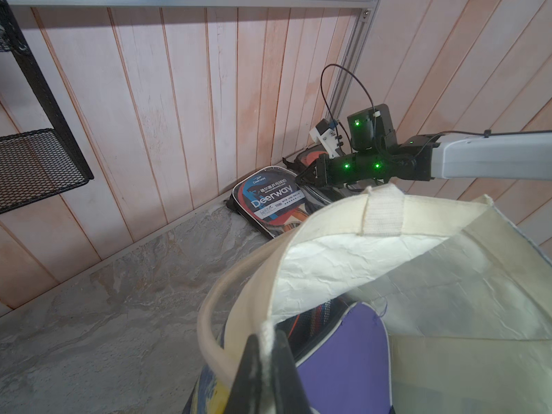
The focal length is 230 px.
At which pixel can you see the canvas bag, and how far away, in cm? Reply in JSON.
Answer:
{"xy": [443, 287], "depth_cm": 23.5}

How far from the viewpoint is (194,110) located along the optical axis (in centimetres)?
42.3

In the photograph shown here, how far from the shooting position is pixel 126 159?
37.8 cm

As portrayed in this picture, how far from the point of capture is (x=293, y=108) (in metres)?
0.630

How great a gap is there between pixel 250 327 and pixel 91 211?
0.414m

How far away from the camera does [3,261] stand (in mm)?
318

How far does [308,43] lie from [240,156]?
0.948 feet

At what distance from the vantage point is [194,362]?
1.115 feet

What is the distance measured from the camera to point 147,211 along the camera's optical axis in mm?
458

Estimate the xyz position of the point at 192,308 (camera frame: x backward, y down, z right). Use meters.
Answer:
(-0.386, 0.163, -0.143)

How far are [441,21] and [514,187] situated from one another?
40.6cm

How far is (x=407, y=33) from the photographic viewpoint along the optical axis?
585mm

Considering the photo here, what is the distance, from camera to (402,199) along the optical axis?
17.5cm

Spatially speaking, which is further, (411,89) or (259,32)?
(411,89)

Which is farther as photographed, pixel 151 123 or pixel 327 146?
pixel 327 146

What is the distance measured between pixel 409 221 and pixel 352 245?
0.148ft

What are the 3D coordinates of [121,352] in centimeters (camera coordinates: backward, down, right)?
(-33.1, 20.3, -23.1)

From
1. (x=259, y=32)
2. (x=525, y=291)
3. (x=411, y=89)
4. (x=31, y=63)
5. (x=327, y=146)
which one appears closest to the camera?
(x=31, y=63)
